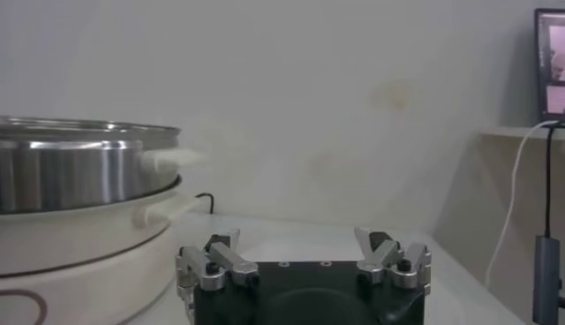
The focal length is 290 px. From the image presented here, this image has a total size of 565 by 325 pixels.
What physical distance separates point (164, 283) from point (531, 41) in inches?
34.65

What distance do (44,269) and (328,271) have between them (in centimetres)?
27.0

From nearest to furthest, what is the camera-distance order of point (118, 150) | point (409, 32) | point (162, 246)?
point (118, 150) → point (162, 246) → point (409, 32)

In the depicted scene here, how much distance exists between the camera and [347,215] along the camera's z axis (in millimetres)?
715

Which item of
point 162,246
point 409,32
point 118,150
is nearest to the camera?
point 118,150

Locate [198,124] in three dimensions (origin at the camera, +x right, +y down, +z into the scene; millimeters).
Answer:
(-214, -108, 719)

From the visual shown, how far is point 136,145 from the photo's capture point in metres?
0.311

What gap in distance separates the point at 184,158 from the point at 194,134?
39.5cm

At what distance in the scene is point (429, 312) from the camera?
1.238ft

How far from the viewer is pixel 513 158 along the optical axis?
681mm

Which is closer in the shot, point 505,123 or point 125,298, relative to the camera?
point 125,298

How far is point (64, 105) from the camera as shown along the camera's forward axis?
2.392ft

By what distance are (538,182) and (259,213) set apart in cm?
64.6

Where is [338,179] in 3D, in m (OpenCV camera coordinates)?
(0.130, 0.028, 0.705)

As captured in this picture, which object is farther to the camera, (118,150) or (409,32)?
(409,32)

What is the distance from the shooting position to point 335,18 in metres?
0.660

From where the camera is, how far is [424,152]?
2.253 ft

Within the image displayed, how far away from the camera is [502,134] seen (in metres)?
0.577

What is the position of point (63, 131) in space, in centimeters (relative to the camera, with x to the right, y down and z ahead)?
(-19.9, -3.3, 25.9)

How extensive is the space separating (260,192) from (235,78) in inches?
11.08

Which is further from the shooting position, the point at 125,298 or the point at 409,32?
the point at 409,32

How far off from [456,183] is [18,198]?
782 millimetres

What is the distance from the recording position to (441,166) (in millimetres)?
689
